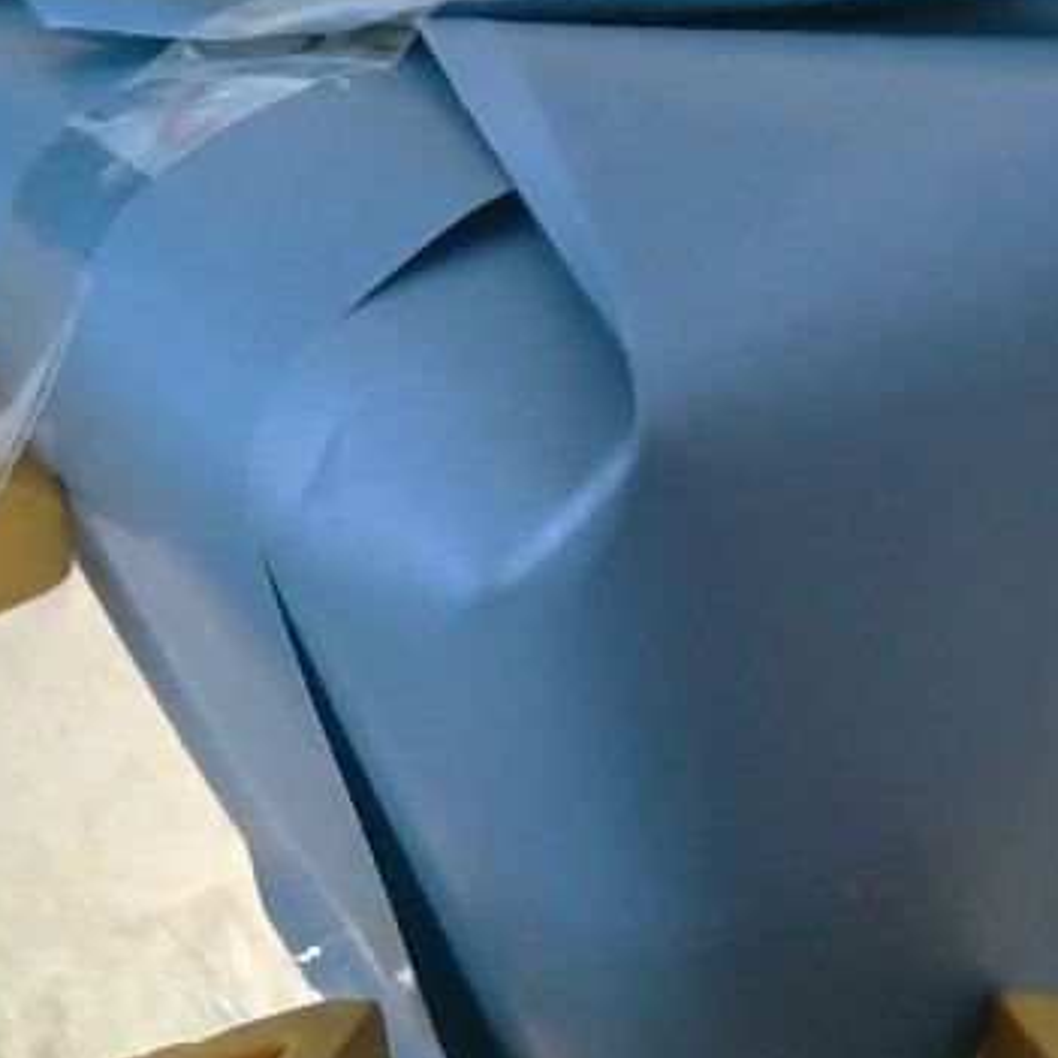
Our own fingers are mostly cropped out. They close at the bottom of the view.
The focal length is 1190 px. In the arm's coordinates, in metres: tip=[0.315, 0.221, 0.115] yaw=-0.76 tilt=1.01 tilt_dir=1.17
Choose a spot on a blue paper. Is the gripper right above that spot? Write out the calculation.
Blue paper: at (682, 450)
Where the gripper would land: (688, 1054)
Gap right in the image ≈ 0.027 m
Gap up in the image ≈ 0.021 m
Image right, in the arm's axes = (cos(yaw), sin(yaw)) = (cos(-0.76), sin(-0.76)) = (0.725, -0.689)
Image up, in the arm's axes = (-sin(yaw), cos(yaw)) = (0.689, 0.725)
Move = gap right × image right + gap up × image up = 0.027 × (0.725, -0.689) + 0.021 × (0.689, 0.725) = (0.034, -0.003) m
New position = tip + move = (0.315, 0.221) + (0.034, -0.003) = (0.349, 0.218) m
Distance to move = √(0.034² + (-0.003)²) = 0.034 m
Lined up (within 0.02 m)? 0.034 ≥ 0.02, so no
